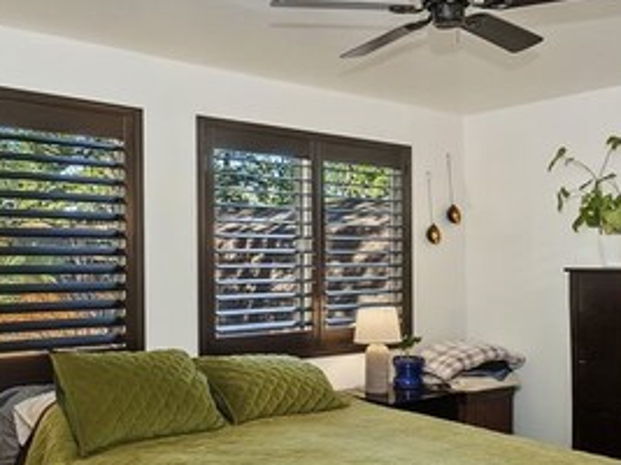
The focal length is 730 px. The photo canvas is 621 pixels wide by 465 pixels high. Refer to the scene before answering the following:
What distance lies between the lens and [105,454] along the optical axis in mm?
2492

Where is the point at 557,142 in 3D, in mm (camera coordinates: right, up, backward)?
(1486, 531, -4534)

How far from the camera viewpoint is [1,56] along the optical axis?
308 centimetres

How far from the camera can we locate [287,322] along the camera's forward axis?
3.98 meters

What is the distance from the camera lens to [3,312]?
117 inches

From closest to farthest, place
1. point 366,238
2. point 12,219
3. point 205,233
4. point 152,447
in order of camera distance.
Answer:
point 152,447, point 12,219, point 205,233, point 366,238

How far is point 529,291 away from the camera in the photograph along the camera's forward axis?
4.61 m

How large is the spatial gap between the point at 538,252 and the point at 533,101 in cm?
93

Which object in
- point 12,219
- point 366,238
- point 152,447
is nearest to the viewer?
point 152,447

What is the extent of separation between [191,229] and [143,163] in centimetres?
40

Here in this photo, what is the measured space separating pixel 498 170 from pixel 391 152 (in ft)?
2.55

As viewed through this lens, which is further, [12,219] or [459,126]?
[459,126]

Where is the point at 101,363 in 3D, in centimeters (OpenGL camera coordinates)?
(-81, -51, -276)

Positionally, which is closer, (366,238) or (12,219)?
(12,219)

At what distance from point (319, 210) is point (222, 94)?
86 cm

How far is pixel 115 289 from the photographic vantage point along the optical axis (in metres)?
3.33

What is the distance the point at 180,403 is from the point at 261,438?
349 mm

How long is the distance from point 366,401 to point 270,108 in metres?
1.64

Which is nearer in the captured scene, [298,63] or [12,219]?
[12,219]

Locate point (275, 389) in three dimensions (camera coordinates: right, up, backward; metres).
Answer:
(-0.16, -0.69, -3.14)

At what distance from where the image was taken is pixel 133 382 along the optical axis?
274cm

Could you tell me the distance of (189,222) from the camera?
11.8ft

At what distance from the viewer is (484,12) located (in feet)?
8.19
